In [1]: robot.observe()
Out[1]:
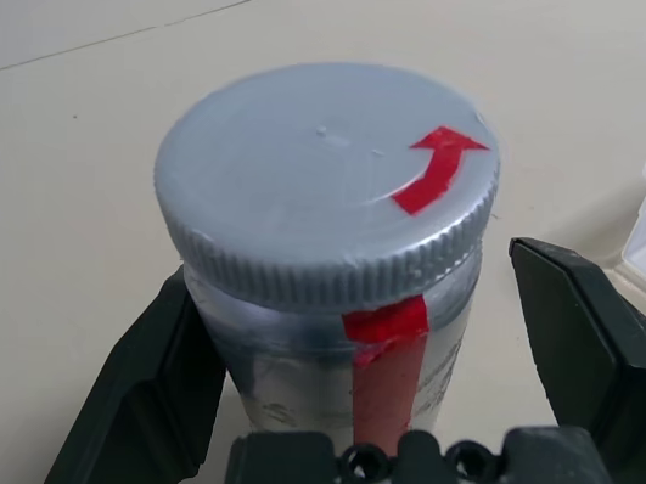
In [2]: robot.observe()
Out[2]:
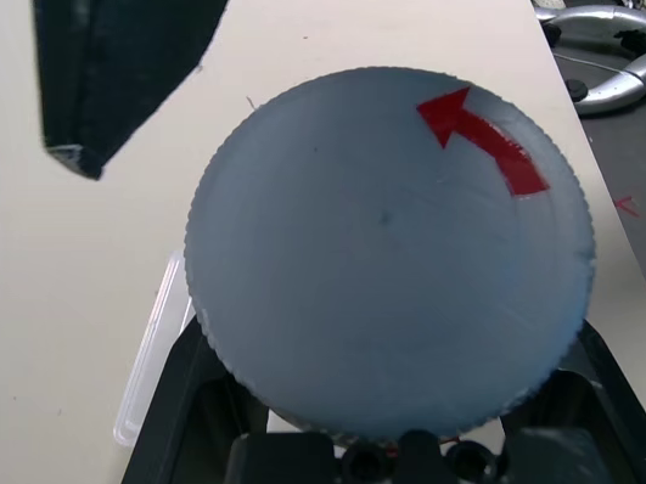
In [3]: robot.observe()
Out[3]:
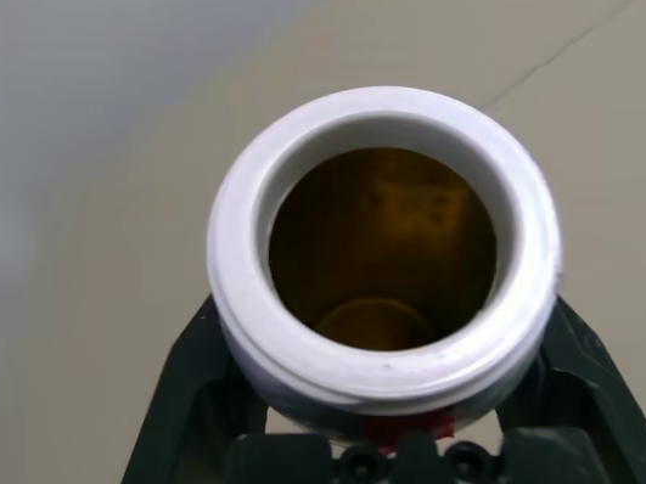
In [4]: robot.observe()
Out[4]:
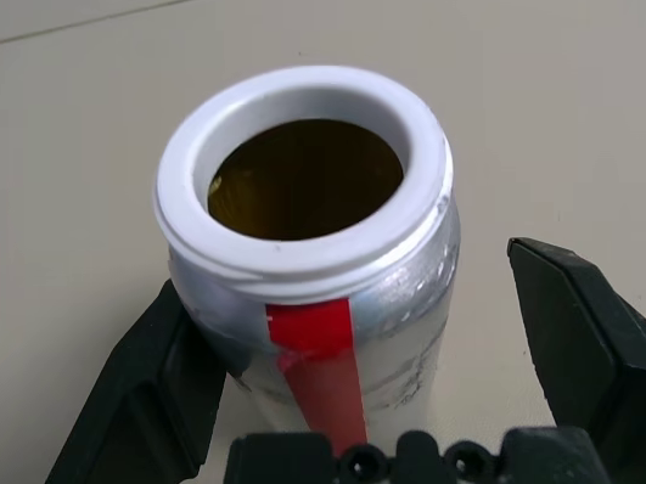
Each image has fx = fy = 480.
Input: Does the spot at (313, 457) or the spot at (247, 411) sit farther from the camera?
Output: the spot at (247, 411)
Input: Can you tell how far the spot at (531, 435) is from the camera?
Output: 6.2 cm
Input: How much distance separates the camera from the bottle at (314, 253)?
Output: 7.1 cm
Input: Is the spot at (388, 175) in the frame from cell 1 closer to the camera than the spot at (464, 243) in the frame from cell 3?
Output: yep
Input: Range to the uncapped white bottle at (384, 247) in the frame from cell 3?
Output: 11.2 cm
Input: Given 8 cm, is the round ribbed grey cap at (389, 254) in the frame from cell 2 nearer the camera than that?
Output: yep
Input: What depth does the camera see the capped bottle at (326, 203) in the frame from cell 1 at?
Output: 6.8 cm
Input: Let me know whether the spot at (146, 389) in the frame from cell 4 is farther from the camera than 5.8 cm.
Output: yep
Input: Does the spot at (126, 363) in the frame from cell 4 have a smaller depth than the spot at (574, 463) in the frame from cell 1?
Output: nope
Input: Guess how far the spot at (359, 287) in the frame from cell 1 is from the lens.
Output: 6.4 cm
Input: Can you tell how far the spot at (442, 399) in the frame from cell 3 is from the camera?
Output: 6.6 cm
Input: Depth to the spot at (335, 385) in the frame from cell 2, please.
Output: 6.3 cm
